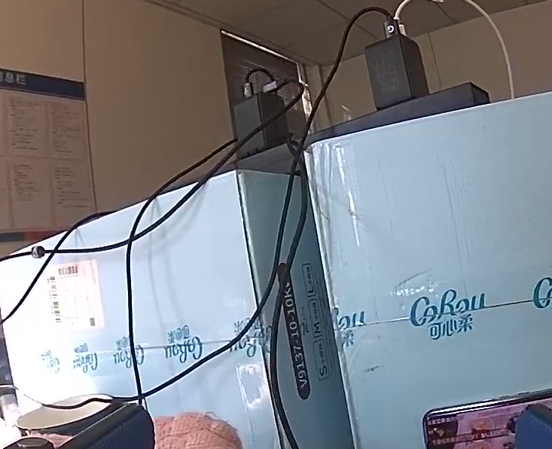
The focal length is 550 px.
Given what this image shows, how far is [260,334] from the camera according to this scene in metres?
0.45

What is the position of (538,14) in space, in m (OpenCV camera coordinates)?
(1.878, -1.587, 3.617)

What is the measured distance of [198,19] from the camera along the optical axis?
3.46 metres

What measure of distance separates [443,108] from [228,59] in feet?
11.28

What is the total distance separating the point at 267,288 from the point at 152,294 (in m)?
0.13

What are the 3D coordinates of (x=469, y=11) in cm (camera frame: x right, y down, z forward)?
(137.6, -158.9, 375.8)

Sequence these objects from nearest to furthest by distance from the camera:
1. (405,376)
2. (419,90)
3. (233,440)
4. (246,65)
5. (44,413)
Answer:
(233,440) < (405,376) < (419,90) < (44,413) < (246,65)

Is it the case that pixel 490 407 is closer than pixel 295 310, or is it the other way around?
pixel 490 407

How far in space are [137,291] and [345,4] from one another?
3434 millimetres

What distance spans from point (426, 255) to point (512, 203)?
0.228ft

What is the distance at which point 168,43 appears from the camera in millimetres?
3196

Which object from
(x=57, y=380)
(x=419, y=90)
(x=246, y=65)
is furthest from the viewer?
(x=246, y=65)

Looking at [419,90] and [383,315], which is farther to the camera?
[419,90]

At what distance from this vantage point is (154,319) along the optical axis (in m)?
0.52

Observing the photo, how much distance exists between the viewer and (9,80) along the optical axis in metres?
2.27

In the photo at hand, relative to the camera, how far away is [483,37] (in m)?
3.84

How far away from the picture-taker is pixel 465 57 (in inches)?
154.51

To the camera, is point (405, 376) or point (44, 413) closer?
point (405, 376)

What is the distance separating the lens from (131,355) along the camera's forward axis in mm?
524

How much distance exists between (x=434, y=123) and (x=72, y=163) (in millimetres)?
2387

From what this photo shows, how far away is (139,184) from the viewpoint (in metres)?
2.83

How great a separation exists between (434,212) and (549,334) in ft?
0.38

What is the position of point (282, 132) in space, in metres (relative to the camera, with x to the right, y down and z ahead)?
(0.005, -0.095, 0.579)
